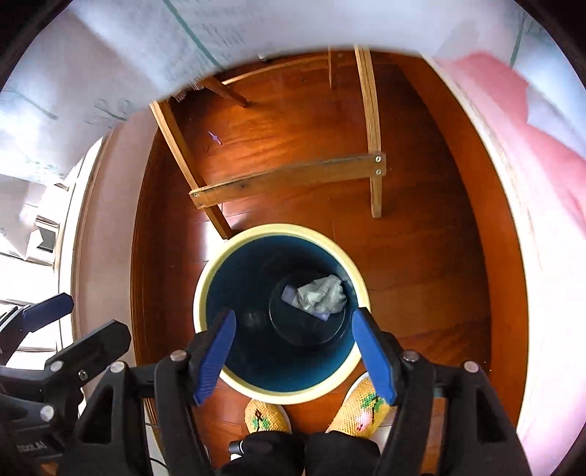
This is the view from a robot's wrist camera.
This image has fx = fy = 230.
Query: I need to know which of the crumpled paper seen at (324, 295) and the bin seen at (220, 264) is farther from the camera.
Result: The crumpled paper.
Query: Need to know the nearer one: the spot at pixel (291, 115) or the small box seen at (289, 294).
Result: The small box seen at (289, 294).
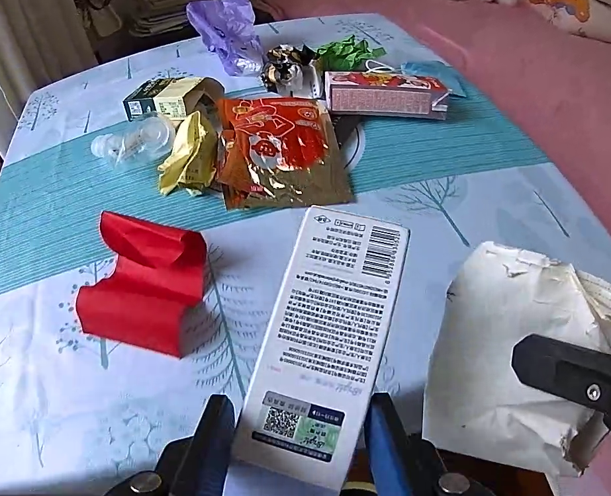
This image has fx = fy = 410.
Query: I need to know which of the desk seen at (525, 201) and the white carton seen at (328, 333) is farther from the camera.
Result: The desk.
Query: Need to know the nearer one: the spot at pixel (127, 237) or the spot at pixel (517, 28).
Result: The spot at pixel (127, 237).
